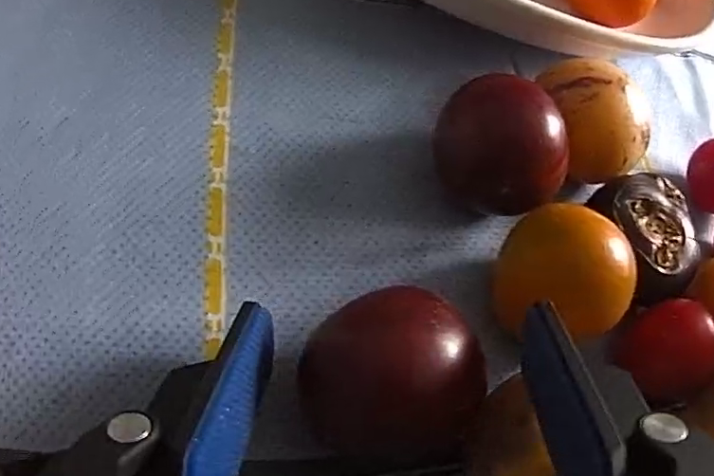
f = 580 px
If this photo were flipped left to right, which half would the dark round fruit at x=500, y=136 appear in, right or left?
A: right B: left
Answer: B
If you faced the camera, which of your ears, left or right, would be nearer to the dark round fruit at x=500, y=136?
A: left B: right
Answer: A
